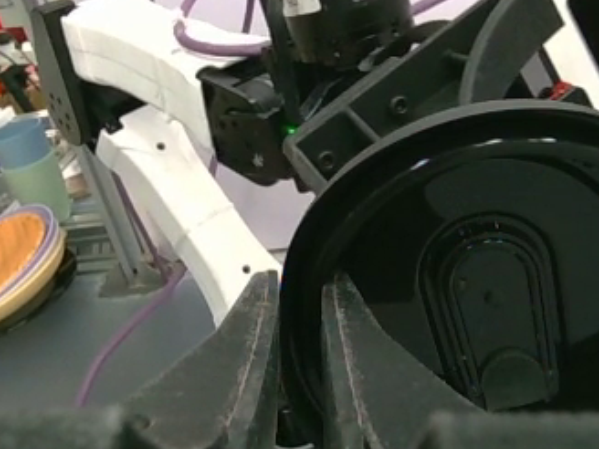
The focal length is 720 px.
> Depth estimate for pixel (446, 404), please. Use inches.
3.2 in
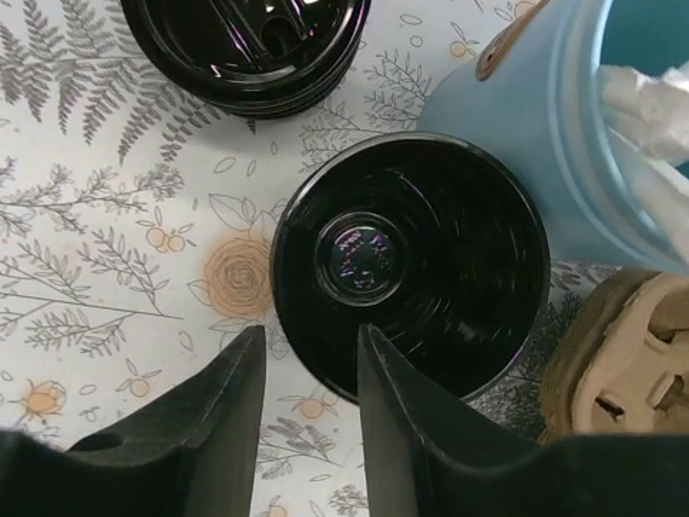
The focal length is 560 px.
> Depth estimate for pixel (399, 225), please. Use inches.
10.0 in
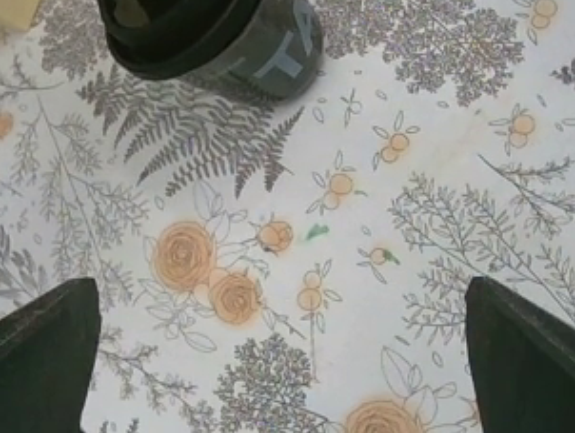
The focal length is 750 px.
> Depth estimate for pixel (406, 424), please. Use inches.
13.9 in
